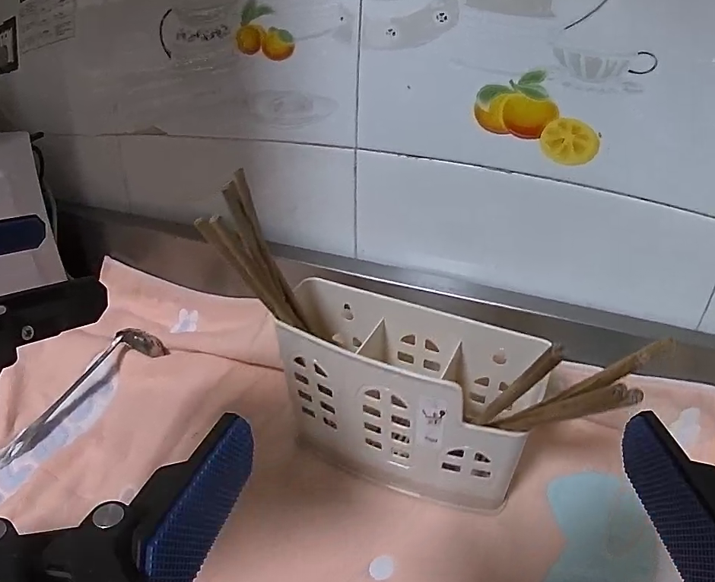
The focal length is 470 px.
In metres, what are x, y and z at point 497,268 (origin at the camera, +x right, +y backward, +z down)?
(0.120, -0.393, -0.019)

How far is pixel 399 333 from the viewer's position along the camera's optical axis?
1.160 ft

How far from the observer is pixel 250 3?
13.97 inches

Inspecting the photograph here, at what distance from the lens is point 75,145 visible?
0.551 metres

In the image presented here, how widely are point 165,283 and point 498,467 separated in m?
0.436

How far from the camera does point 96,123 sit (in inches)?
20.06

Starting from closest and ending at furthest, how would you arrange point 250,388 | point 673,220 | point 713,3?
point 713,3 < point 673,220 < point 250,388

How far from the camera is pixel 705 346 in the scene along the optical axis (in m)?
0.320

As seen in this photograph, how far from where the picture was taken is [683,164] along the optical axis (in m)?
0.279

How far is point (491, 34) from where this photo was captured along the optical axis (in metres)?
0.295

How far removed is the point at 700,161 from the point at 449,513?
1.115ft

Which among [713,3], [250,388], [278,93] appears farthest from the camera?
[250,388]

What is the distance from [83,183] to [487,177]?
55.3 centimetres

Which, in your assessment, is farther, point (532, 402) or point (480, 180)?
point (480, 180)

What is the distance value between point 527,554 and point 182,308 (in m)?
0.453

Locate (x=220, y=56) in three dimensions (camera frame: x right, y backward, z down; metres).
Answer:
(-0.138, -0.395, -0.219)

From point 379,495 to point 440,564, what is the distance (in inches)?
3.08

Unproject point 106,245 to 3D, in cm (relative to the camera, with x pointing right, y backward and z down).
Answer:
(-34.9, -57.7, -6.0)

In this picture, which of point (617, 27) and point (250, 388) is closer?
point (617, 27)

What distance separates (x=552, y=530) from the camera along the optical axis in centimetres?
31.5

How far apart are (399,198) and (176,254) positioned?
0.905 ft

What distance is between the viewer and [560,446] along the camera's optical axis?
0.383 m

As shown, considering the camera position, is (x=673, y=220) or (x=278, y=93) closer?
(x=673, y=220)
